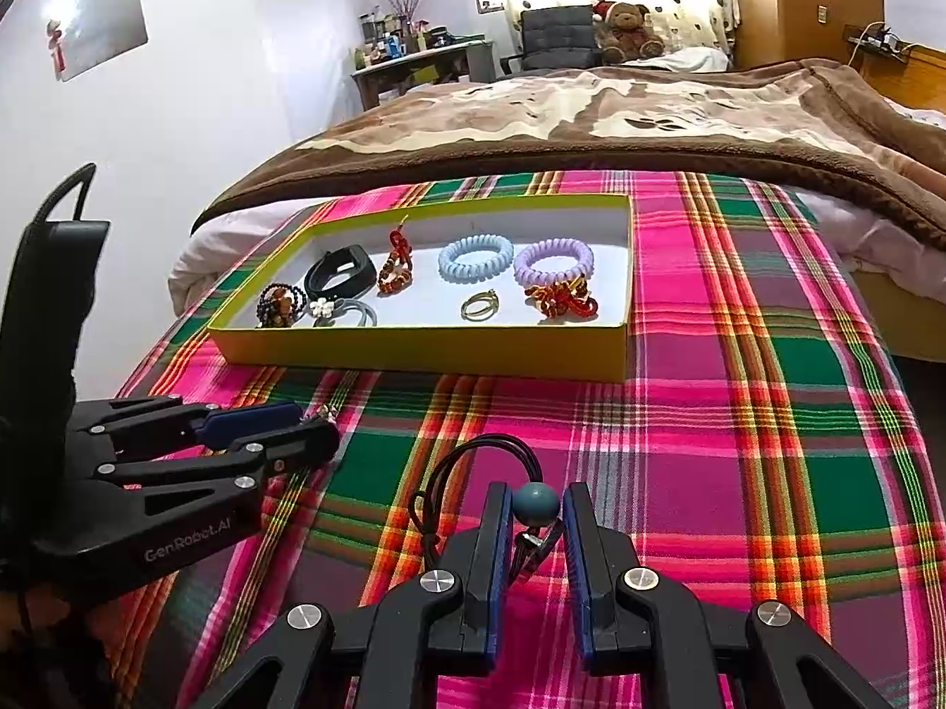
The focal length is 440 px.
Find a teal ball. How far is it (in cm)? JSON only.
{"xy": [534, 501], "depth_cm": 11.2}
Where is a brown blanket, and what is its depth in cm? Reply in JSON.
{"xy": [816, 132], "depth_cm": 72.7}
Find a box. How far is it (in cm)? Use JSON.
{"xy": [421, 330], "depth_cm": 19.4}
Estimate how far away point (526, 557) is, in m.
0.115
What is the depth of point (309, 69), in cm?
151.4
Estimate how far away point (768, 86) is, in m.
1.080
